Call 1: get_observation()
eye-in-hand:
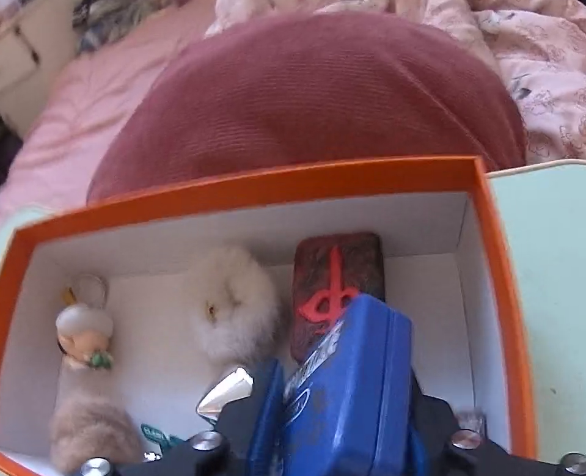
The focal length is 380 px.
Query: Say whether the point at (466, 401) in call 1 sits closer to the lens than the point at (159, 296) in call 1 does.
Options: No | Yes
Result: Yes
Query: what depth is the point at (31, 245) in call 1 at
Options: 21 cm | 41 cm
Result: 21 cm
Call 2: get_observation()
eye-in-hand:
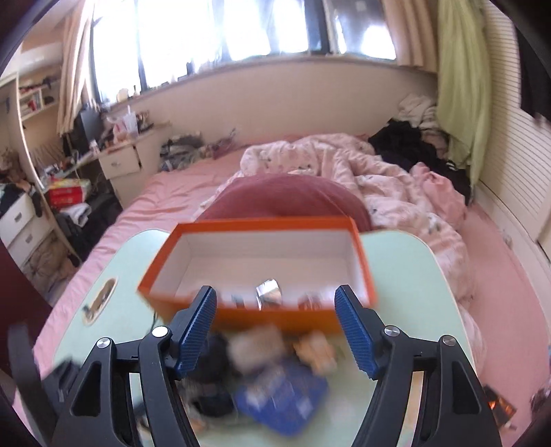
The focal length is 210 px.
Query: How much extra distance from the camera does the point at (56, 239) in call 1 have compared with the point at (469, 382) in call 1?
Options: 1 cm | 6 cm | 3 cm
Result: 6 cm
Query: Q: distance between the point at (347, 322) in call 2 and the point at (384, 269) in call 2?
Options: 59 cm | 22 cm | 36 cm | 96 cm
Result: 22 cm
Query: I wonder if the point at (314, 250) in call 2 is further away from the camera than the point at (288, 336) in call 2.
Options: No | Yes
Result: Yes
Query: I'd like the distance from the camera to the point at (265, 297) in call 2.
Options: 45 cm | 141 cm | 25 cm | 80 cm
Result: 25 cm
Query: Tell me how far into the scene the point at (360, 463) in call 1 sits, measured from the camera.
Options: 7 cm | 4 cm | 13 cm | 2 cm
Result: 7 cm
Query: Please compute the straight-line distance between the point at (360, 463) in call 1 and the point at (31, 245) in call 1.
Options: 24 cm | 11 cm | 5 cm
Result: 24 cm
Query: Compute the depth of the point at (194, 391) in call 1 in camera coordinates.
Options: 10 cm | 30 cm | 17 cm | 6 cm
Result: 17 cm
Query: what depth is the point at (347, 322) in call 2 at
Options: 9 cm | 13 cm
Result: 9 cm
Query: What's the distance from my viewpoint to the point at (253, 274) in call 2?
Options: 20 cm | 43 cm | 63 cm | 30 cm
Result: 30 cm
